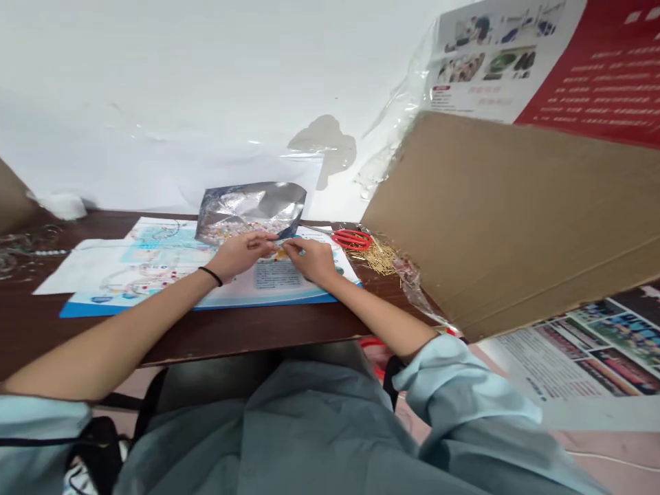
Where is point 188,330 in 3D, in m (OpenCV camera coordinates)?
(-0.190, 0.147, 0.286)

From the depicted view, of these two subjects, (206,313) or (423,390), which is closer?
(423,390)

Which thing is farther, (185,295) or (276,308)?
(276,308)

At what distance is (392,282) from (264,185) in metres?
0.384

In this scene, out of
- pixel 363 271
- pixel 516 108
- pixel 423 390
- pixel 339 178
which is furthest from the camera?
pixel 339 178

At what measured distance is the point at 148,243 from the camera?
0.388 metres

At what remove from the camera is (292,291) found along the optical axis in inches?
14.43

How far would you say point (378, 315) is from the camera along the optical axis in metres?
0.314

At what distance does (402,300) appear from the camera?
1.358ft

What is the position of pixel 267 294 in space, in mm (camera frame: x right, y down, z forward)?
(-101, 101, 351)

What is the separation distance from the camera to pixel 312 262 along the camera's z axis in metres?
0.352

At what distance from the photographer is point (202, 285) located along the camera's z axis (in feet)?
0.909

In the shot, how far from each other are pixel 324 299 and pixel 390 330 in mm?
117

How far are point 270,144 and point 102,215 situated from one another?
424 millimetres

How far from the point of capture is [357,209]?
0.606 m

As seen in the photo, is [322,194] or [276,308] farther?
[322,194]

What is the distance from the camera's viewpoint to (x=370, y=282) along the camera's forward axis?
0.437 m

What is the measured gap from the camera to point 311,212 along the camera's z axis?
581mm

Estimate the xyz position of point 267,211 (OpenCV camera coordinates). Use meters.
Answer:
(-0.149, -0.114, 0.517)

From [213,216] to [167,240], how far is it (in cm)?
10.5

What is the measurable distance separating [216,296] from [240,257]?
0.091 meters

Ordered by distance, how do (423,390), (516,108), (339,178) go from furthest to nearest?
1. (339,178)
2. (516,108)
3. (423,390)

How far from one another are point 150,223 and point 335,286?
0.413 m
